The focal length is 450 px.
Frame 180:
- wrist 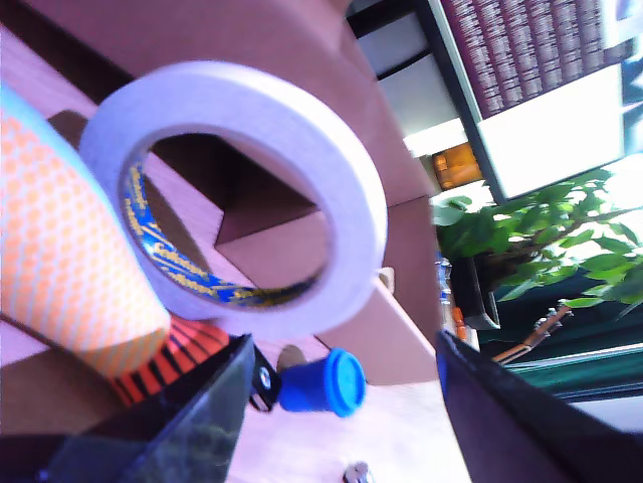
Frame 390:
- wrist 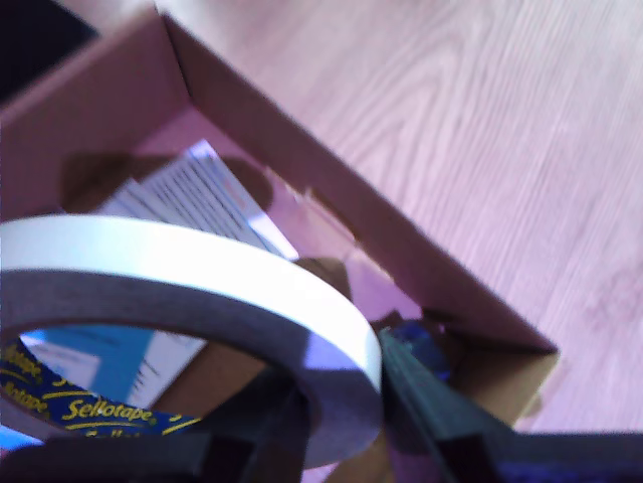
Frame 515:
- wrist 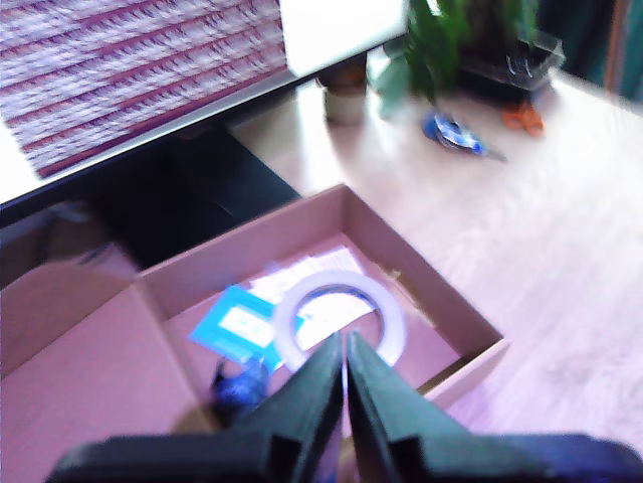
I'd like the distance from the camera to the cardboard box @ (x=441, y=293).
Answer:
About 374 mm
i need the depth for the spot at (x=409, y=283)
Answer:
About 413 mm
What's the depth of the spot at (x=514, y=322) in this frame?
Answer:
About 415 mm
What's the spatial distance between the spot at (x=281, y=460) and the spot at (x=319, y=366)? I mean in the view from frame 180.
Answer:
About 56 mm
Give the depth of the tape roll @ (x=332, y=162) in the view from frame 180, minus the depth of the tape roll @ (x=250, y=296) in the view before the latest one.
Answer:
56 mm
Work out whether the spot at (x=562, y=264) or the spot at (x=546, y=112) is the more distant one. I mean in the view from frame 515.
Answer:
The spot at (x=546, y=112)
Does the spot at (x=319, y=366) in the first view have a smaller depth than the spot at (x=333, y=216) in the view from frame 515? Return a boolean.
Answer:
True
